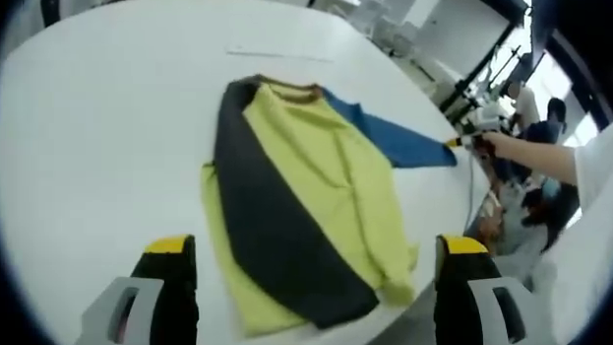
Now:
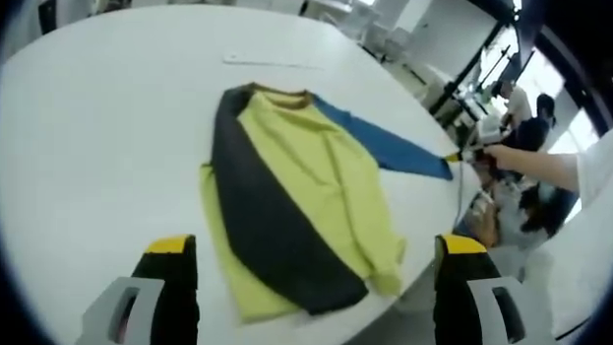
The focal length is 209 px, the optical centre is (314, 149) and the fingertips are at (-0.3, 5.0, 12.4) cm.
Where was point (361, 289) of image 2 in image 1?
[371, 299]
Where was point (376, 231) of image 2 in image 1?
[389, 237]
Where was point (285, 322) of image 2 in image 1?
[291, 335]
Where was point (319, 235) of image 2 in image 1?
[328, 240]
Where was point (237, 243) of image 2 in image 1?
[240, 249]
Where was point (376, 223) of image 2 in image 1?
[389, 229]
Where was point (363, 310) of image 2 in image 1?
[372, 322]
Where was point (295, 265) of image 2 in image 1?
[302, 275]
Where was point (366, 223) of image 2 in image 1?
[378, 228]
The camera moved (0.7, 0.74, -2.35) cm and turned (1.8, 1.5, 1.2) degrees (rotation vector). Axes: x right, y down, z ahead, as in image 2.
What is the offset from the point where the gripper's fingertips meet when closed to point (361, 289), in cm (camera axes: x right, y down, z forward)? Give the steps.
Same point in image 1: (371, 299)
Lens distortion: too large to triangulate
Estimated depth ≈ 21.2 cm
Right of the camera ≈ 5.8 cm
Down from the camera ≈ 17.2 cm
From the fingertips = (right, down, depth) - fingertips = (5.8, 17.2, 21.2) - (-0.3, 5.0, 12.4) = (6.1, 12.2, 8.8) cm
Between the fingers? no
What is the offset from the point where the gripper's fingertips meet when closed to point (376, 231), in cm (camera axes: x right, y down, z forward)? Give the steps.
Same point in image 1: (389, 237)
Lens distortion: too large to triangulate
Estimated depth ≈ 27.6 cm
Right of the camera ≈ 8.9 cm
Down from the camera ≈ 11.7 cm
From the fingertips = (right, down, depth) - fingertips = (8.9, 11.7, 27.6) - (-0.3, 5.0, 12.4) = (9.2, 6.7, 15.2) cm
Between the fingers? no
